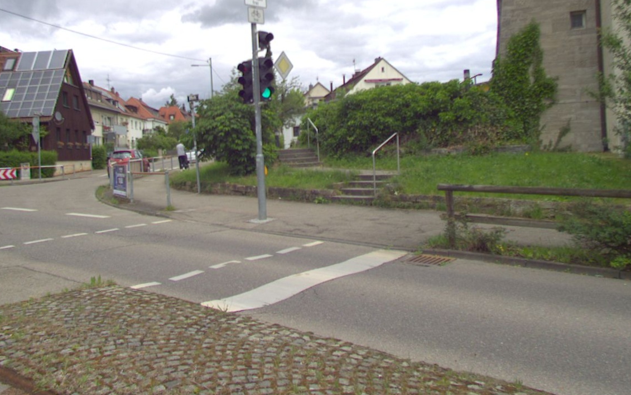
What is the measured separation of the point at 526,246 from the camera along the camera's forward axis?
27.6 ft

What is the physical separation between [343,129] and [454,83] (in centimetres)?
334

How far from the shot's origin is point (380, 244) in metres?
8.93

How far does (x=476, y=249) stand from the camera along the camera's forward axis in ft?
26.3

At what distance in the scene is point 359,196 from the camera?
12892 millimetres

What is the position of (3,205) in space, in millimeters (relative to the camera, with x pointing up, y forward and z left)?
(-291, 16814, 9926)

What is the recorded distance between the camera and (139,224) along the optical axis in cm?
1195

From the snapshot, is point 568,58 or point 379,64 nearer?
point 568,58

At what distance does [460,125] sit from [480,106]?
792 mm

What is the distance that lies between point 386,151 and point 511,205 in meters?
5.78

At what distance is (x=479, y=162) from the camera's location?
1436 centimetres

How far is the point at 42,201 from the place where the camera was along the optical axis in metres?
18.4

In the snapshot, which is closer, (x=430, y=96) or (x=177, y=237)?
(x=177, y=237)

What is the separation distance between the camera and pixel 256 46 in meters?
10.9

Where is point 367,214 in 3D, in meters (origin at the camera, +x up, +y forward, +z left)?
(-0.33, 11.79, -1.06)

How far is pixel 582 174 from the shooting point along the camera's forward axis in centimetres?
1200

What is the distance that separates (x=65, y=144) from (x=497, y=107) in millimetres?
34323

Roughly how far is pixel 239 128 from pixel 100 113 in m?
54.0

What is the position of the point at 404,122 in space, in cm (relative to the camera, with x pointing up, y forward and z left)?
(209, 1618, -252)

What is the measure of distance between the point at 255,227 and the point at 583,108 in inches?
397

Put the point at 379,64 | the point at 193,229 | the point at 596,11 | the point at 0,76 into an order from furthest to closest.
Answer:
the point at 379,64 → the point at 0,76 → the point at 596,11 → the point at 193,229

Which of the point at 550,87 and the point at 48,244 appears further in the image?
the point at 550,87

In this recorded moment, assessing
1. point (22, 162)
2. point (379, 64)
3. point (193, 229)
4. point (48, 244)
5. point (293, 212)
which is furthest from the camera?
point (379, 64)
